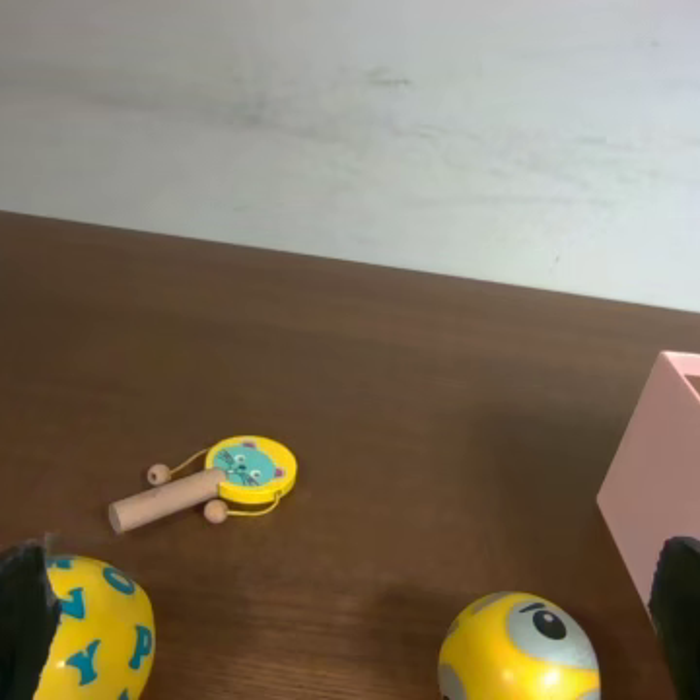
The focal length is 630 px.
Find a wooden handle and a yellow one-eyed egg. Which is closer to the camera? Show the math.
Wooden handle: pixel (160, 502), depth ≈ 30.7 cm
Yellow one-eyed egg: pixel (516, 652), depth ≈ 21.6 cm
Depths: 21.6 < 30.7
Answer: yellow one-eyed egg
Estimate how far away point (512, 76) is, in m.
0.53
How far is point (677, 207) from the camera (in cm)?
57.2
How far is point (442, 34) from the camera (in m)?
0.52
